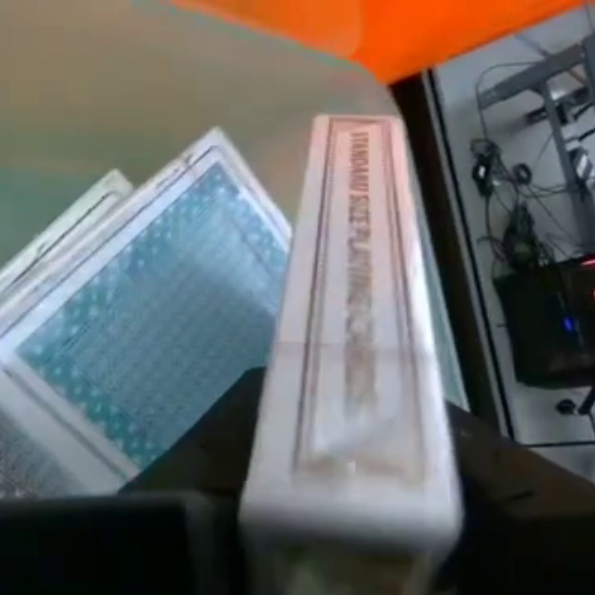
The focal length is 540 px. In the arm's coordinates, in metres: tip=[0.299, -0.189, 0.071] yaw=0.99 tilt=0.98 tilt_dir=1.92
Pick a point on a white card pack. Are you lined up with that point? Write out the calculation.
White card pack: pixel (351, 331)
Spot straight below the gripper: (162, 425)
Offset right in the picture ≈ -0.024 m (as if seen from straight overhead; perspective puts the point's pixel right of the landing spot)
Offset up in the picture ≈ 0.001 m
Picture right, in the arm's axes = (cos(yaw), sin(yaw)) = (cos(0.99), sin(0.99)) = (0.549, 0.836)
Picture up, in the arm's axes = (-sin(yaw), cos(yaw)) = (-0.836, 0.549)
Move = offset right · picture right + offset up · picture up = -0.024 · (0.549, 0.836) + 0.001 · (-0.836, 0.549) = (-0.014, -0.020) m
Goal = tip + move = (0.299, -0.189) + (-0.014, -0.020) = (0.285, -0.209) m
Length of the move = √((-0.014)² + (-0.020)²) = 0.024 m
Lined up (within 0.02 m)? 0.024 ≥ 0.02, so no
